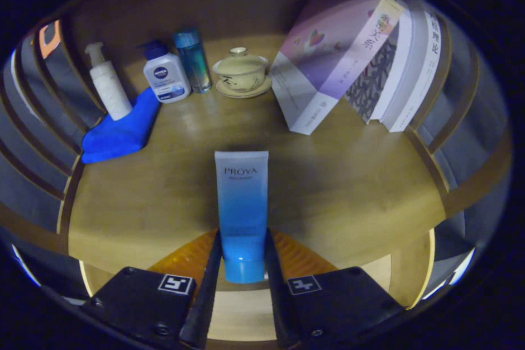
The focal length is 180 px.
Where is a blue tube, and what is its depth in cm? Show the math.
Position in the image: (242, 210)
Edge pixels: (219, 217), (267, 217)
Span in the image = 267 - 219 = 48 px
Actual span ~ 3.4 cm
Distance from the camera = focal length * actual span / span in the image = 180 * 3.4 / 48 = 12.8 cm
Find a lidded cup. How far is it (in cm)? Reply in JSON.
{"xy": [241, 72], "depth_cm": 21.6}
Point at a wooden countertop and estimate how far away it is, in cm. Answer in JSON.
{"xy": [360, 191], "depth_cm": 15.4}
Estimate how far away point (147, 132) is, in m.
0.237
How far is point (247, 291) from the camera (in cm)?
11.4
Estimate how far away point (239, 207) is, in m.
0.119
